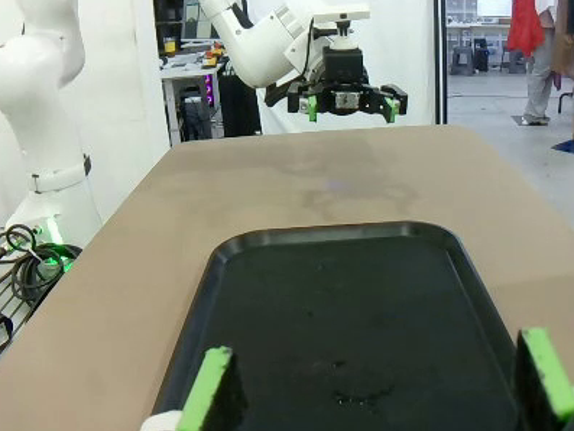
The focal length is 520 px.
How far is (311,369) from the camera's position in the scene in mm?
388

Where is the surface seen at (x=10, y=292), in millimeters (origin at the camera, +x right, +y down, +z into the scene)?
(-449, 129, 753)

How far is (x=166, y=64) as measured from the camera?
3.129 m

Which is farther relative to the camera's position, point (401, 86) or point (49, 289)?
point (401, 86)

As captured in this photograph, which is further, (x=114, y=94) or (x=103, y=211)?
(x=103, y=211)

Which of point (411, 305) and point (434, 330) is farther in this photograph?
point (411, 305)

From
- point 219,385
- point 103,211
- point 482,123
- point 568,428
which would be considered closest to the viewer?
point 568,428

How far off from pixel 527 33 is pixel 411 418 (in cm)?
417.0

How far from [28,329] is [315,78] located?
0.461 m

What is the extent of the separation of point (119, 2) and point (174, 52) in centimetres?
199.4

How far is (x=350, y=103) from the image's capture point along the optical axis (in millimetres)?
638

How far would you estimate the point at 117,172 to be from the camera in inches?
74.42

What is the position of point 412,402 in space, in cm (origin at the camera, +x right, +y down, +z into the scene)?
(8.7, 13.4, 34.3)

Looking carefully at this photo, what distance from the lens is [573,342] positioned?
37.2 cm

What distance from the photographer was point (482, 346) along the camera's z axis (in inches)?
15.25

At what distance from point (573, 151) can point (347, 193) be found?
3.449m

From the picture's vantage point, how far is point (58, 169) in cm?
81.2

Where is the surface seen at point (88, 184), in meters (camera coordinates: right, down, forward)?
(-0.357, -0.052, 0.883)

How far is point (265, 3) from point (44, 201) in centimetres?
168.1

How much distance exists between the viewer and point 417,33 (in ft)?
7.305

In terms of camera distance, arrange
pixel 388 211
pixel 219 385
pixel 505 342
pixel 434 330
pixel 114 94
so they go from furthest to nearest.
pixel 114 94 > pixel 388 211 > pixel 434 330 > pixel 505 342 > pixel 219 385

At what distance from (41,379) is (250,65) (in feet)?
1.730

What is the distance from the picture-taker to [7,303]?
2.390 feet
